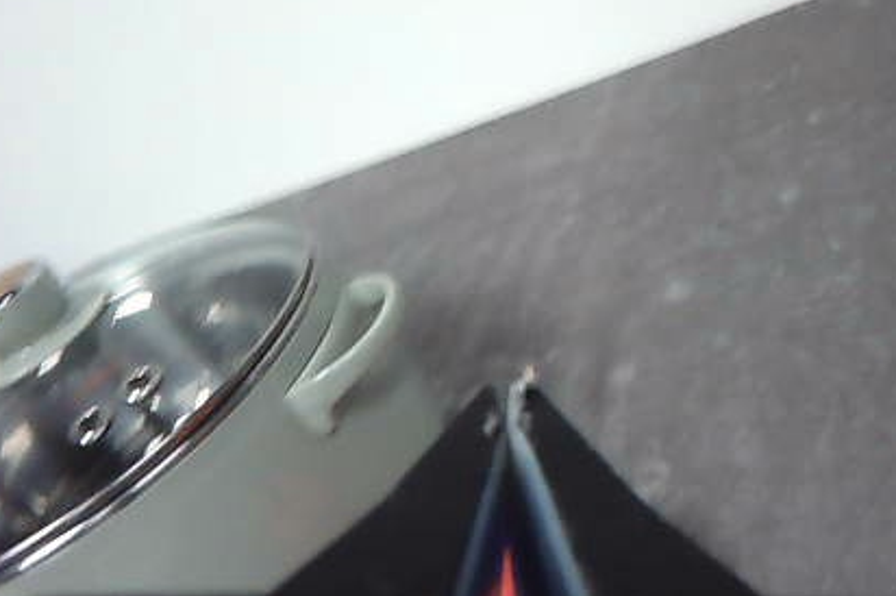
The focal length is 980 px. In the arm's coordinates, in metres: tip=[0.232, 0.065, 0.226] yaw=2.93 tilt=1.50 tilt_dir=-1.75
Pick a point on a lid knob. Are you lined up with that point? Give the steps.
Lid knob: pixel (16, 305)
Where the gripper would land, going straight down: below the image
Error right in the image ≈ -0.234 m
Error up in the image ≈ 0.241 m
Image right, in the arm's axes = (cos(yaw), sin(yaw)) = (cos(2.93), sin(2.93)) = (-0.978, 0.210)
Image up, in the arm's axes = (-sin(yaw), cos(yaw)) = (-0.210, -0.978)
Move = error right × image right + error up × image up = -0.234 × (-0.978, 0.210) + 0.241 × (-0.210, -0.978) = (0.178, -0.285) m
New position = tip + move = (0.232, 0.065) + (0.178, -0.285) = (0.410, -0.220) m
Length of the move = √(0.178² + (-0.285)²) = 0.336 m
Lined up (within 0.02 m)? 0.336 ≥ 0.02, so no
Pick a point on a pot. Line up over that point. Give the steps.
Pot: pixel (112, 399)
Where the gripper would land, going straight down: below the image
Error right in the image ≈ -0.239 m
Error up in the image ≈ 0.262 m
Image right, in the arm's axes = (cos(yaw), sin(yaw)) = (cos(2.93), sin(2.93)) = (-0.978, 0.210)
Image up, in the arm's axes = (-sin(yaw), cos(yaw)) = (-0.210, -0.978)
Move = error right × image right + error up × image up = -0.239 × (-0.978, 0.210) + 0.262 × (-0.210, -0.978) = (0.179, -0.306) m
New position = tip + move = (0.232, 0.065) + (0.179, -0.306) = (0.411, -0.241) m
Length of the move = √(0.179² + (-0.306)²) = 0.355 m
Lined up already (within 0.02 m)? 0.355 ≥ 0.02, so no
